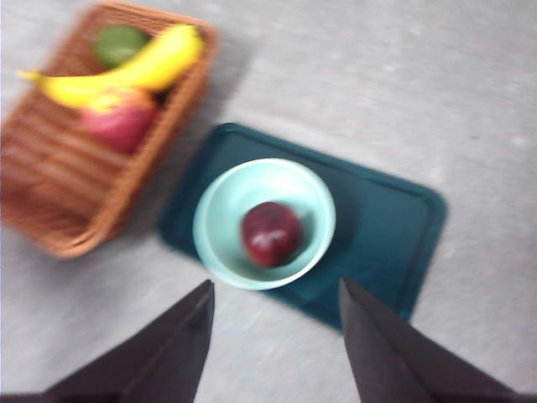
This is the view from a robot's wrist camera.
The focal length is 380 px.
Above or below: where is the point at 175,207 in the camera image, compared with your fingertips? above
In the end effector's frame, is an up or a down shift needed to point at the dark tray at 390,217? down
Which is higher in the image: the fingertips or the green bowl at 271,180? the green bowl at 271,180
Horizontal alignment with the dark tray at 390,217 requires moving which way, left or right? right
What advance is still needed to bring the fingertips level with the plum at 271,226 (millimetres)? 192 mm
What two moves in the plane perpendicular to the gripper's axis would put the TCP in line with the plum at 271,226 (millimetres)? left: 4 mm, down: 67 mm
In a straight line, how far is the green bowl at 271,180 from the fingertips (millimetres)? 257 mm
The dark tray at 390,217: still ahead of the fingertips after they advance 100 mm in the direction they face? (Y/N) Y
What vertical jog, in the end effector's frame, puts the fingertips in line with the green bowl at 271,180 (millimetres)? down: 45 mm
